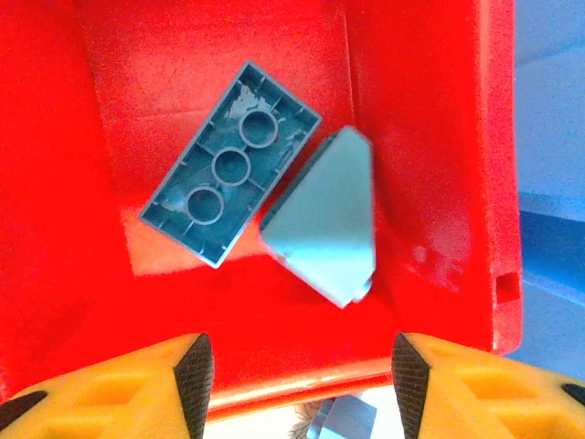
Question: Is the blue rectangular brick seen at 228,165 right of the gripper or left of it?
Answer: The blue rectangular brick seen at 228,165? left.

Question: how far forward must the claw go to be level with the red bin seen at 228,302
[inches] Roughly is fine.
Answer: That'd be 2 in.

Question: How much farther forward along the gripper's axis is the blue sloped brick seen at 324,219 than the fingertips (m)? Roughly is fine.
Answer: Roughly 0.04 m.

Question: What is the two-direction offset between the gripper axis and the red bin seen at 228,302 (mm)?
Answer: Move 30 mm left and 24 mm down.

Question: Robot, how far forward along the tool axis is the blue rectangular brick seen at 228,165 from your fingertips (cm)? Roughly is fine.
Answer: Estimated 5 cm.

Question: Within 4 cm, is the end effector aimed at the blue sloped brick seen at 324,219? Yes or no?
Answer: yes

